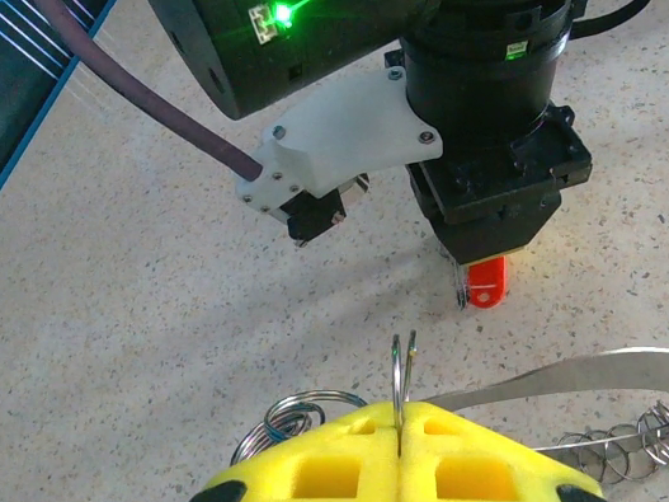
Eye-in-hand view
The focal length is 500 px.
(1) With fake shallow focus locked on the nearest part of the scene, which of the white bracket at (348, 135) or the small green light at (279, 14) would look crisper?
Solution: the small green light
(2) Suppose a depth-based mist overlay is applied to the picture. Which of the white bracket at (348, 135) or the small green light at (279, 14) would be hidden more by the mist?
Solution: the white bracket
